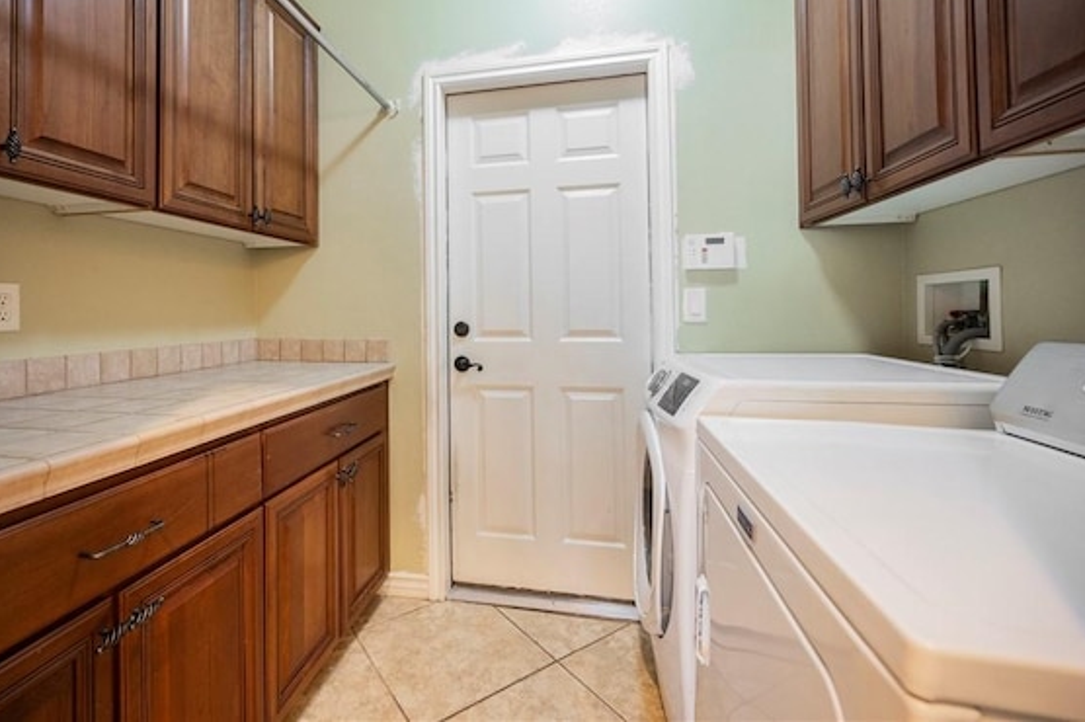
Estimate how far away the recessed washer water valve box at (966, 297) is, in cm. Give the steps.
Edges: (916, 309), (1002, 309)
Actual size ≈ 24.3 cm
Apparent size = 1002 - 916 = 86 px
Focal length ≈ 500 px
Distance from the camera = focal length * actual size / apparent size = 500 * 24.3 / 86 = 141.3 cm
